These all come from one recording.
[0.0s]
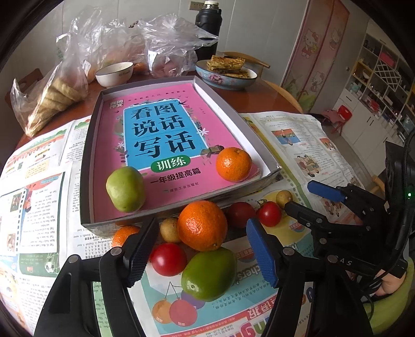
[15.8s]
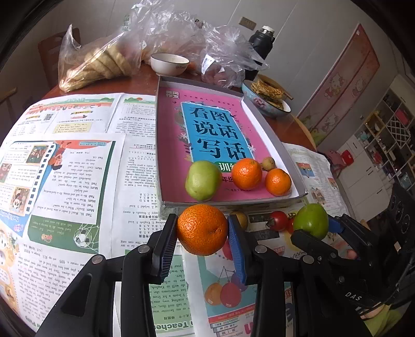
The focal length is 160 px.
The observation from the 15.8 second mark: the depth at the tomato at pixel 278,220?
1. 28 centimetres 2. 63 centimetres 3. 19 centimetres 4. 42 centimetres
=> 3
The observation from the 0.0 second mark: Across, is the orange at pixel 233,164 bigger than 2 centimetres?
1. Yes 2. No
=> 1
